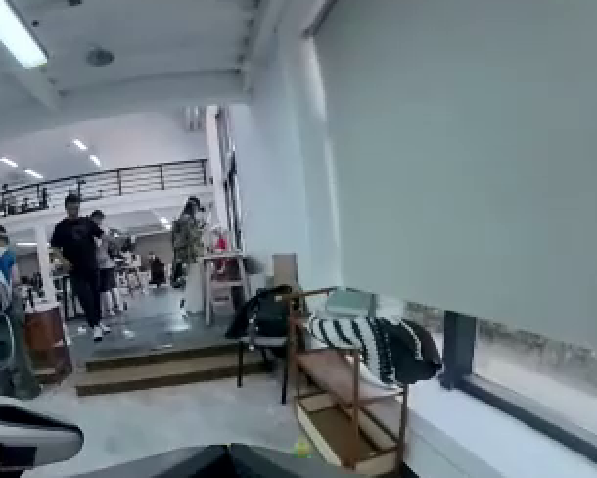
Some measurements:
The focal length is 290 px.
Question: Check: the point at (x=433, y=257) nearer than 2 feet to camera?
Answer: no

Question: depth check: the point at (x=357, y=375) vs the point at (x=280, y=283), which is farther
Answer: point at (x=280, y=283)

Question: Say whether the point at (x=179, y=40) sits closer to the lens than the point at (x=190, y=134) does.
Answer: yes

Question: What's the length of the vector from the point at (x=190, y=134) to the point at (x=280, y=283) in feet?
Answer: 10.0

